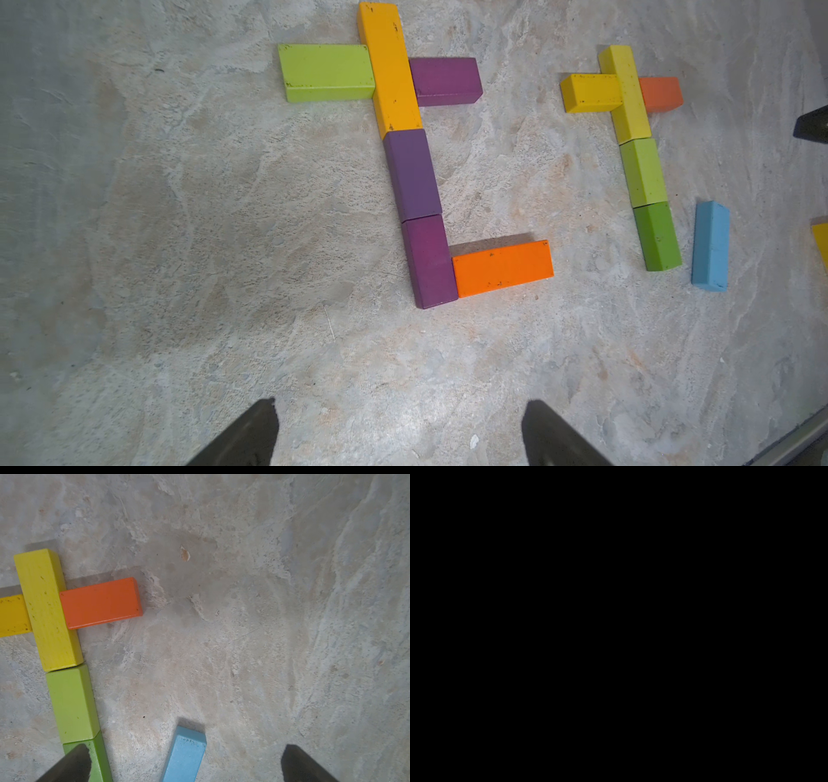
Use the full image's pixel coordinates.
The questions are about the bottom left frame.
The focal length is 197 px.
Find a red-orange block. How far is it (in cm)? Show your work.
Position in the image: (100, 603)
Endpoints: (63, 610), (139, 595)
Size in pixels = √((139 - 63)² + (610 - 595)²) = 77 px
True size ≈ 6.4 cm
Distance = focal length · true size / size in pixels = 197 · 6.4 / 77 = 16.4 cm
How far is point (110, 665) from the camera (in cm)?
18.3
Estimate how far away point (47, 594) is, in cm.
16.1
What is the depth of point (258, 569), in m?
0.173
